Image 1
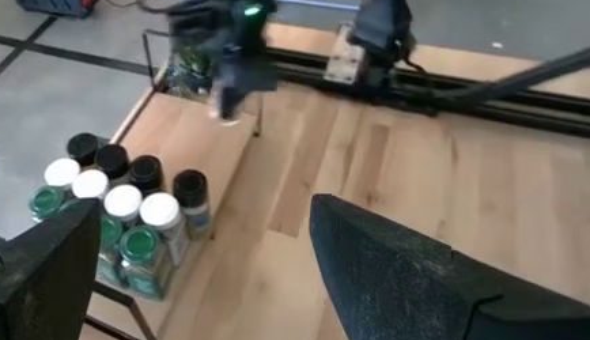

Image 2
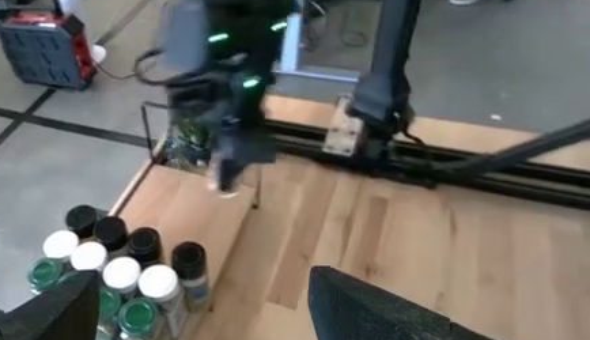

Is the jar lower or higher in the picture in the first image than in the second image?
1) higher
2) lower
1
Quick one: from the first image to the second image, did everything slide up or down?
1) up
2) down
2
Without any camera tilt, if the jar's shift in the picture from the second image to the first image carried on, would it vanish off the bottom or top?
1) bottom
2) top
2
